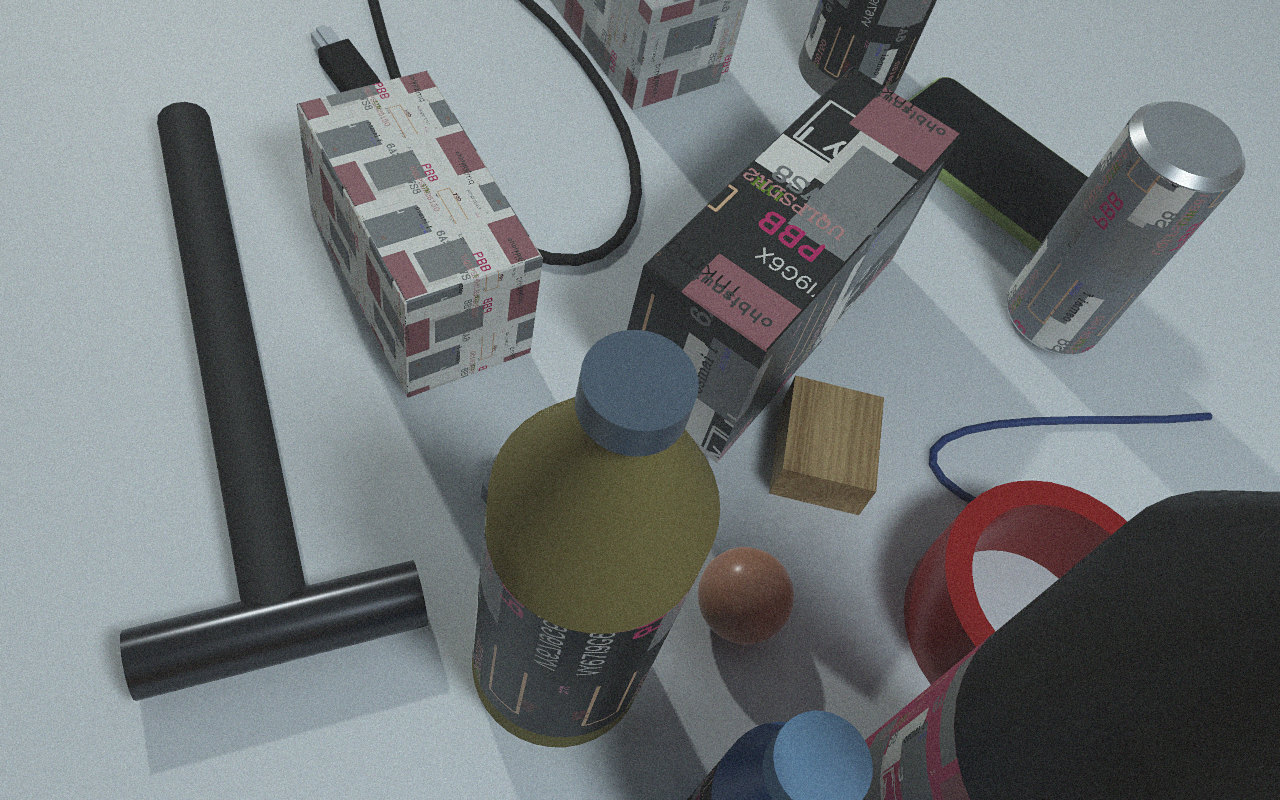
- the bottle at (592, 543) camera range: 31.0 centimetres
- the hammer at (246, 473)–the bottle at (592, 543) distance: 21.0 centimetres
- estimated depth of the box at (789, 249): 47.7 centimetres
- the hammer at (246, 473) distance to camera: 46.0 centimetres
